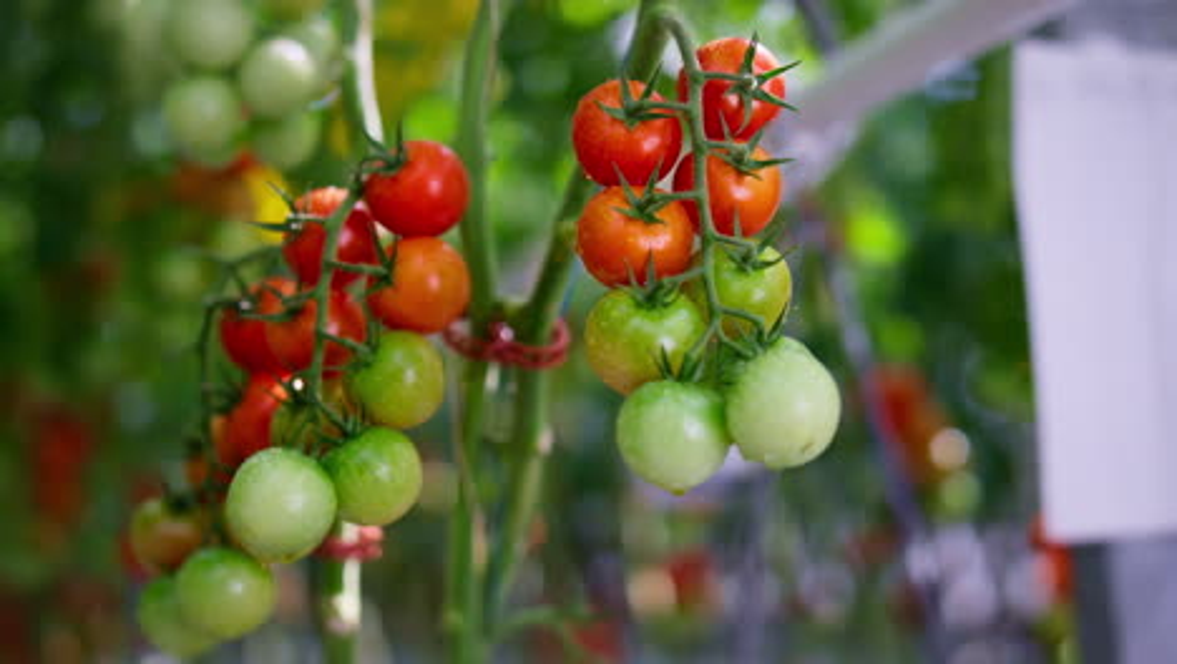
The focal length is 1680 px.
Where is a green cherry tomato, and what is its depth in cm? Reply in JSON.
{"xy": [783, 406], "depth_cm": 39.7}
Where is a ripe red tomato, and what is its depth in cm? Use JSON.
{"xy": [632, 240], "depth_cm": 42.0}
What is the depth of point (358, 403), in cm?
47.0
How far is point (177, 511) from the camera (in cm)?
54.4
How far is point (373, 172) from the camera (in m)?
0.48
